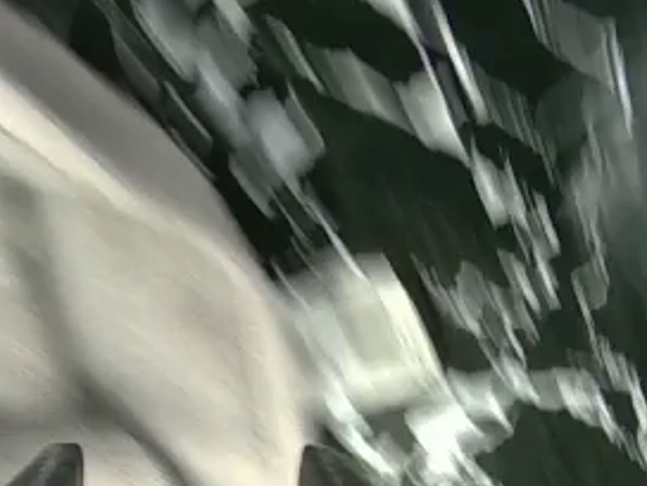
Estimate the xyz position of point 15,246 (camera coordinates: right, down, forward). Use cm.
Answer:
(-7.3, 0.1, 21.6)

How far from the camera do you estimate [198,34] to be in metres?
0.21

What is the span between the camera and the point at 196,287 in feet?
0.71

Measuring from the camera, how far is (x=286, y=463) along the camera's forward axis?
227mm

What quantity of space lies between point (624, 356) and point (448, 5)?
0.08 metres

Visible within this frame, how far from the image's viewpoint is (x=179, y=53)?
0.21 meters

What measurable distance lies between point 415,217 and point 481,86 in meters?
0.03

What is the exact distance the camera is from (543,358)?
0.696 feet

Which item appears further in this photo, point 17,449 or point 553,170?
point 17,449

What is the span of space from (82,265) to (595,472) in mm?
128

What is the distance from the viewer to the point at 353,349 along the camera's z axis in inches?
8.61

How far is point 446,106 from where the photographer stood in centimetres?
20.2

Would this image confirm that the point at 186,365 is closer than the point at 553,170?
No

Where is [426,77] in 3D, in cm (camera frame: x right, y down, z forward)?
(2.1, -3.3, 20.1)

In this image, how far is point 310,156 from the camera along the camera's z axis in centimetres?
20.9

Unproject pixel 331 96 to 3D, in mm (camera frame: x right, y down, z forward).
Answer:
(1, -31, 205)

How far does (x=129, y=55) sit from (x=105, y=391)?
80 millimetres

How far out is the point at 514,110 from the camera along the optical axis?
20.0 centimetres

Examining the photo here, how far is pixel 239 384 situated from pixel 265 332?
0.59 inches

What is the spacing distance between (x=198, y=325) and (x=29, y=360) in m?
0.04

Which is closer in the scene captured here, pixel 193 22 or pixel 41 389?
pixel 193 22
